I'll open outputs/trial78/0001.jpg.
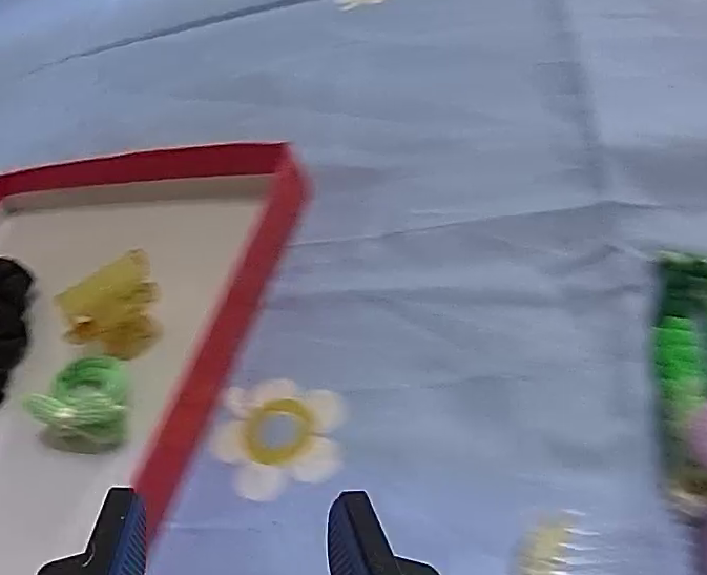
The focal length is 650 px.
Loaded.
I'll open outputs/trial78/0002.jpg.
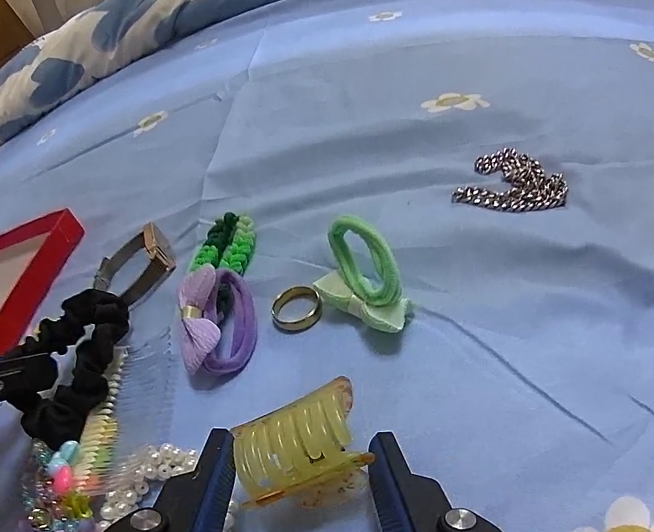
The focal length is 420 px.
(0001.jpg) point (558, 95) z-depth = 0.273 m
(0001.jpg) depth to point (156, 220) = 0.301 m
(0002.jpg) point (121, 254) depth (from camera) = 0.254 m
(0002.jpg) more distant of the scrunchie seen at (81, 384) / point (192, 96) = point (192, 96)
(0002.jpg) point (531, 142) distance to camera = 0.236 m
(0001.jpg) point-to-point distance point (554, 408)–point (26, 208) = 0.309 m
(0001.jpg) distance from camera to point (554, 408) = 0.190 m
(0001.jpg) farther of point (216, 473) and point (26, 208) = point (26, 208)
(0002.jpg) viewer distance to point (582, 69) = 0.301 m
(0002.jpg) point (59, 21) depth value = 1.259 m
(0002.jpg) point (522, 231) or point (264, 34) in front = point (522, 231)
